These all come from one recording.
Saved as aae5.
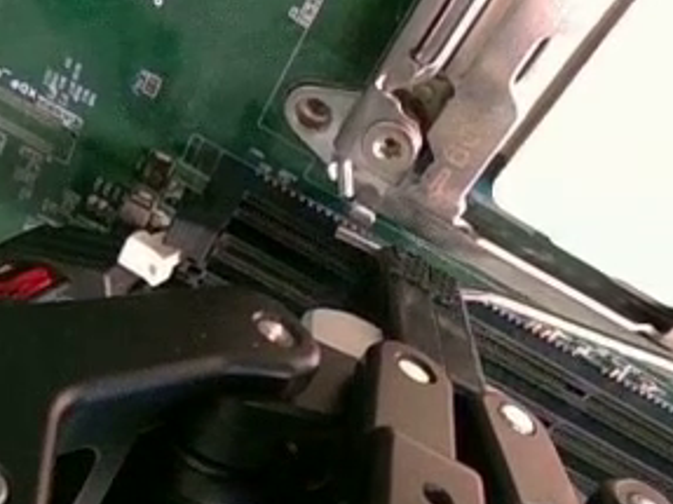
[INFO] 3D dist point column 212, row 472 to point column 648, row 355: 8.4 cm
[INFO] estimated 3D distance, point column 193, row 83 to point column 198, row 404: 6.5 cm
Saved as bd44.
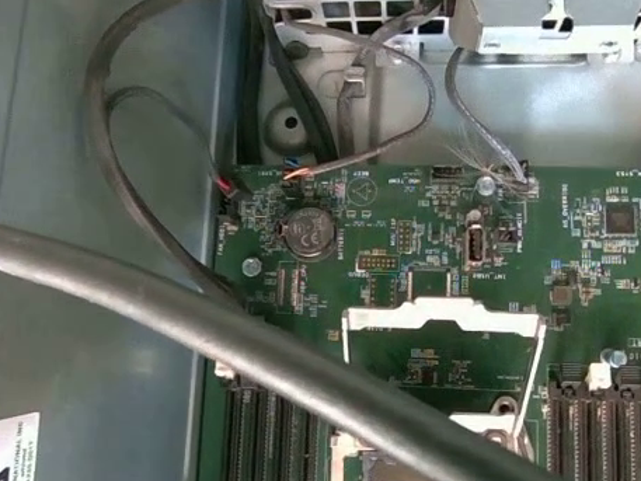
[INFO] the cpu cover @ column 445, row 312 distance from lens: 16.0 cm
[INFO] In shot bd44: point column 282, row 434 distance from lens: 21.2 cm
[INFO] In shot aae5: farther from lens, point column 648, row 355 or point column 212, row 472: point column 648, row 355
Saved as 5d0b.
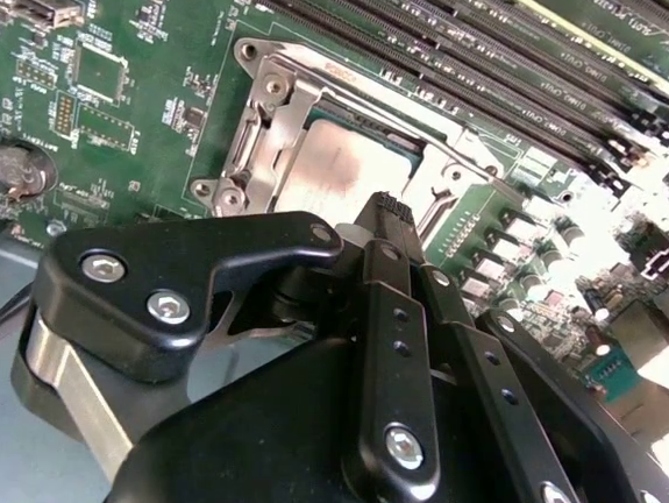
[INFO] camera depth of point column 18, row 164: 17.5 cm
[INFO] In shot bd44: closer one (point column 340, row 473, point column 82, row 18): point column 82, row 18
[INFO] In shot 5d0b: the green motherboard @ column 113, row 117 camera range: 16.8 cm
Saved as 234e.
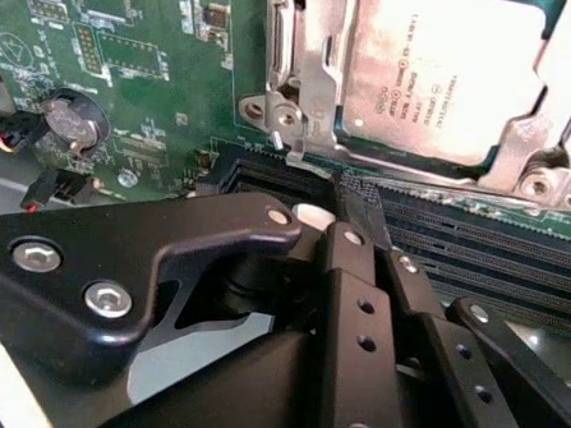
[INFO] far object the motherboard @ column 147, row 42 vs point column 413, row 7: the motherboard @ column 147, row 42
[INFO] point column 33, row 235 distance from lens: 7.7 cm
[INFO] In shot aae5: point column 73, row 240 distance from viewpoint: 16.1 cm
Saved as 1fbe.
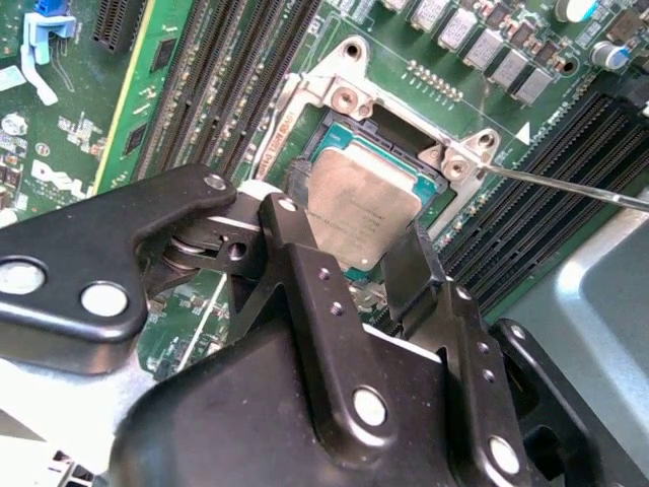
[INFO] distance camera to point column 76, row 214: 7.2 cm
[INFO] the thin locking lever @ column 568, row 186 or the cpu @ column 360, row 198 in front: the thin locking lever
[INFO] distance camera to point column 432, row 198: 14.9 cm
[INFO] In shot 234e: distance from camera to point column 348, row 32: 11.7 cm
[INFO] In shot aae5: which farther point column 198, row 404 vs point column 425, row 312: point column 425, row 312
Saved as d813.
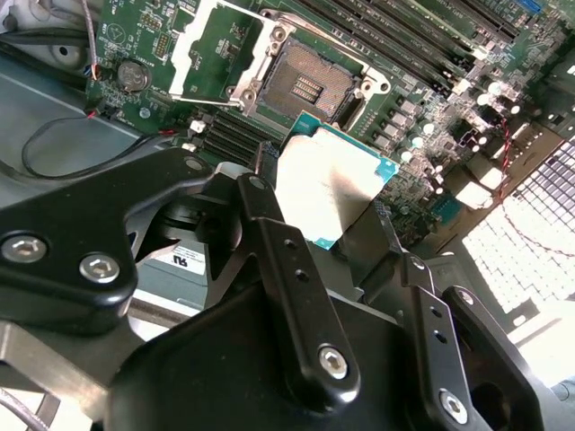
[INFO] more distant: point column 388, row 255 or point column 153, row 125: point column 153, row 125
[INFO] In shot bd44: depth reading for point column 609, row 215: 21.4 cm
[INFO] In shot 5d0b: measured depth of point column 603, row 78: 14.4 cm
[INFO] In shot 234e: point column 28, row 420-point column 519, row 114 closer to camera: point column 28, row 420
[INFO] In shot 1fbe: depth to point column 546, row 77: 12.2 cm
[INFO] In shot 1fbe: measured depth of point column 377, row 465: 6.2 cm
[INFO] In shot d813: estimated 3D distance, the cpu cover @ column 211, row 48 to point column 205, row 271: 15.1 cm
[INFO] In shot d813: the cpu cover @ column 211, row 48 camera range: 24.2 cm
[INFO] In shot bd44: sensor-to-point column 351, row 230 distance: 22.9 cm
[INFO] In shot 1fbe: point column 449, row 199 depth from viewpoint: 15.3 cm
